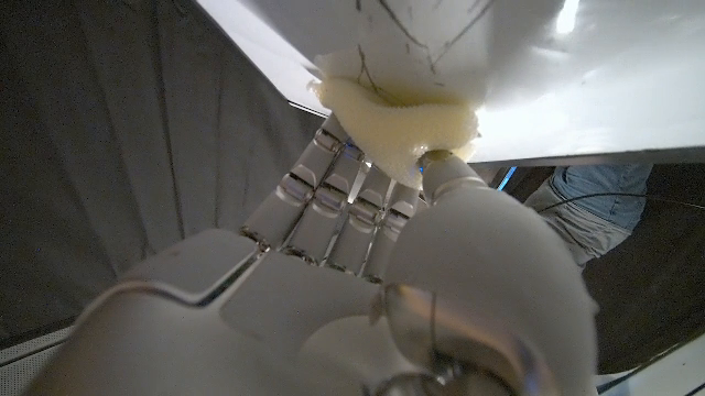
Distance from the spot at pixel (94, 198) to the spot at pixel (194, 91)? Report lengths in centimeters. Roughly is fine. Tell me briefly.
Close to 29 centimetres.

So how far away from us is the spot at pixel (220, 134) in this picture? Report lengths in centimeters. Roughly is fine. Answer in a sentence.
I'd say 59 centimetres.

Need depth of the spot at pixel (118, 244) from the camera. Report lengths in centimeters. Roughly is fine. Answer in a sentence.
The depth is 57 centimetres.

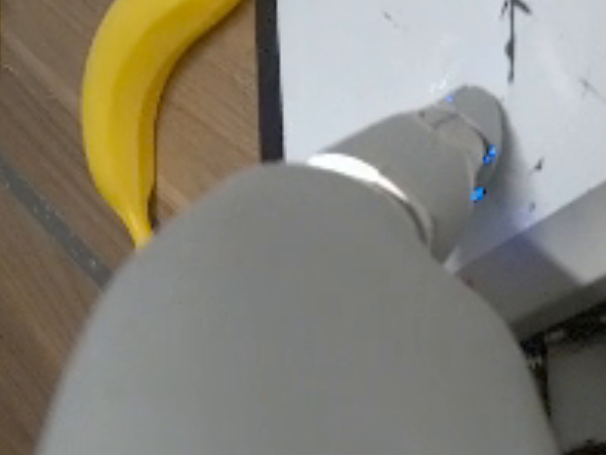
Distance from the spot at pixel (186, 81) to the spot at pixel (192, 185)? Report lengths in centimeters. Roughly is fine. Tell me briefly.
Close to 5 centimetres.

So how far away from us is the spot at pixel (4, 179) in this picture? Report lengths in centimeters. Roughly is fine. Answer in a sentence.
I'd say 57 centimetres.

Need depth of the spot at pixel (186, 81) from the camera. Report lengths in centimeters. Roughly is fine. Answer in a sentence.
The depth is 39 centimetres.

